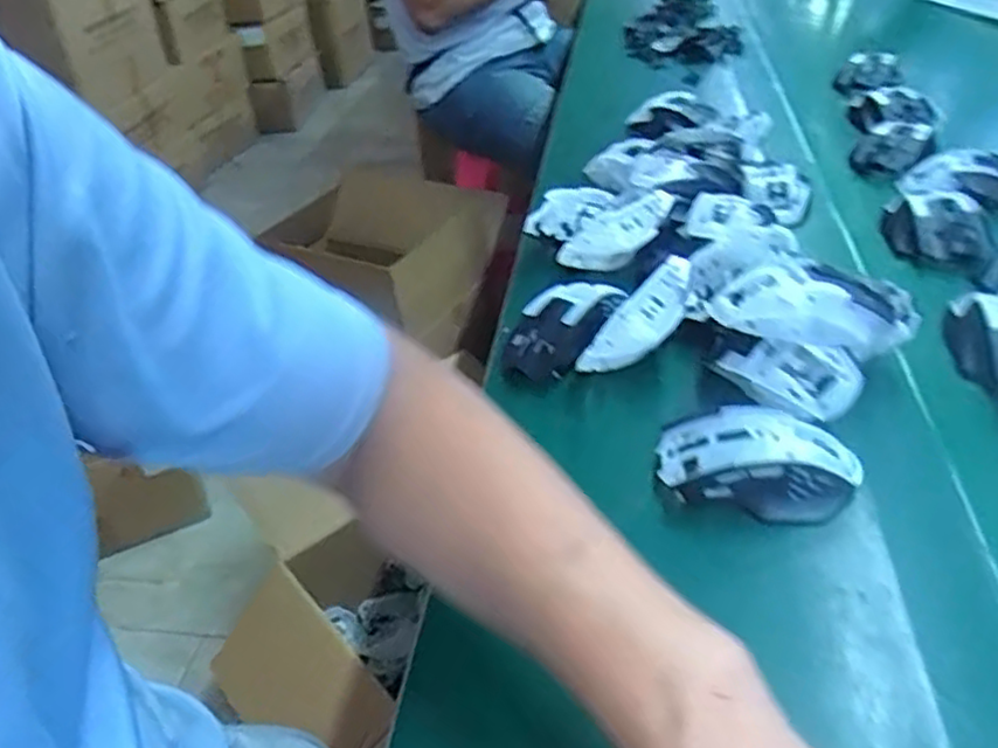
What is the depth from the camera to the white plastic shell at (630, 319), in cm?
54.3
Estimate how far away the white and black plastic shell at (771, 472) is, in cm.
45.7
